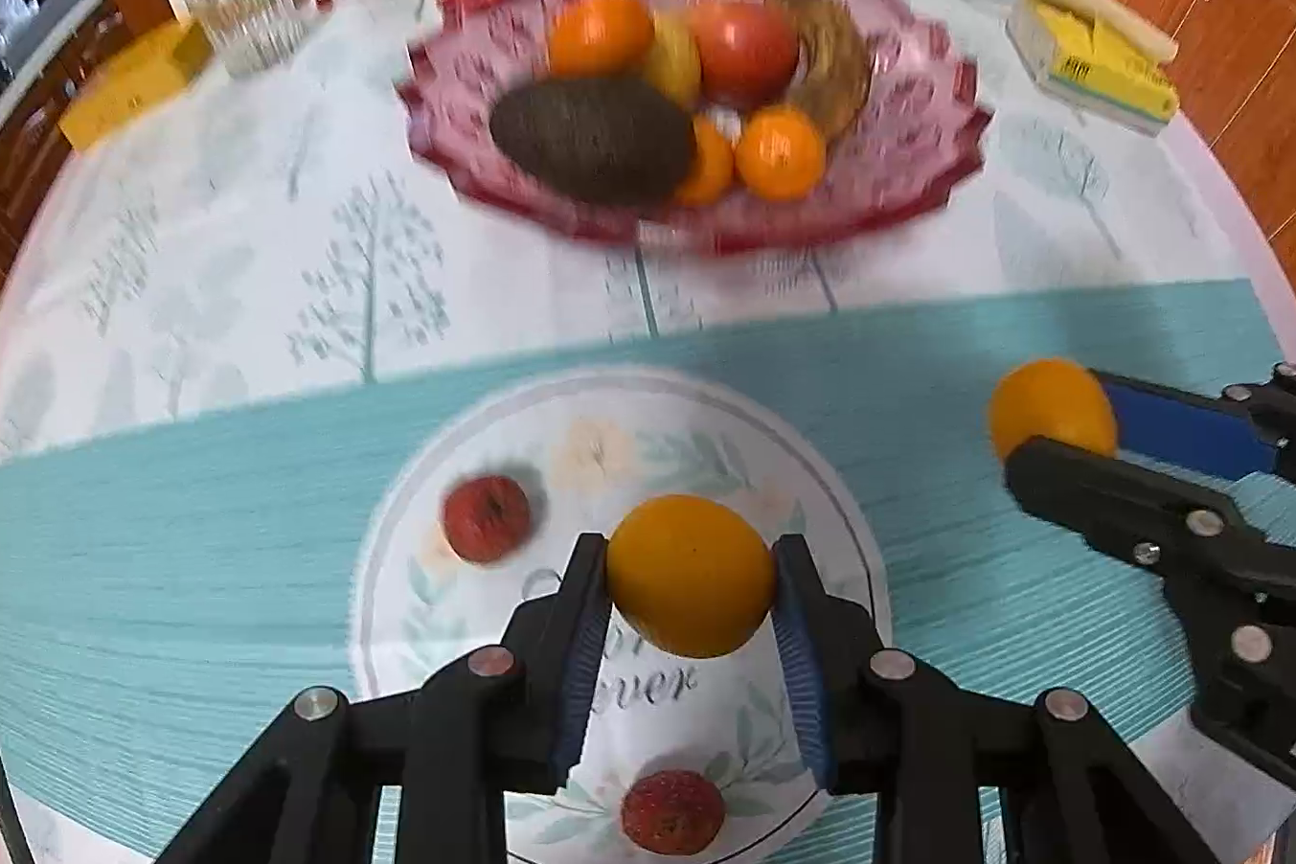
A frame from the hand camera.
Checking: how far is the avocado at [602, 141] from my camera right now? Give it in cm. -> The depth is 19.1 cm.
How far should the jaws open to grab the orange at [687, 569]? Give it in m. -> The orange at [687, 569]: about 0.033 m.
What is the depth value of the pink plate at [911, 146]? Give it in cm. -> 23.8 cm from the camera.
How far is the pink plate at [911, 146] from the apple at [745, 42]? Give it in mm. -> It's about 95 mm.
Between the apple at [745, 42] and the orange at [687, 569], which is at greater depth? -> The apple is the farther one.
